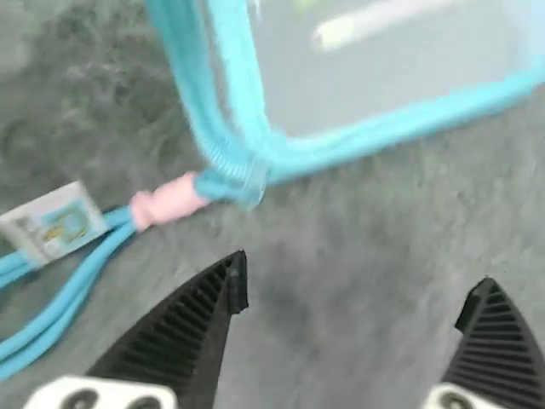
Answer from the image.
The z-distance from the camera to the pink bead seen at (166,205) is 17.2cm.
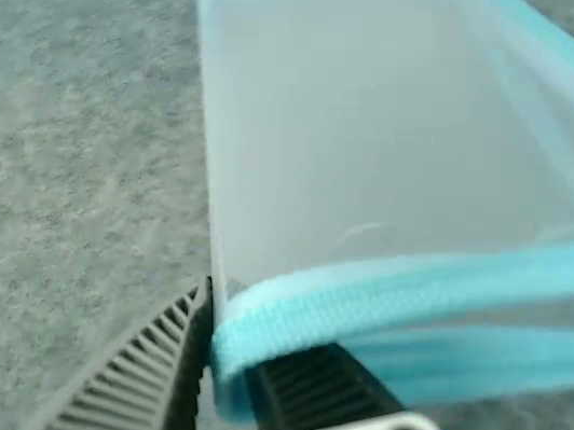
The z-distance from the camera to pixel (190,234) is 19.9cm.
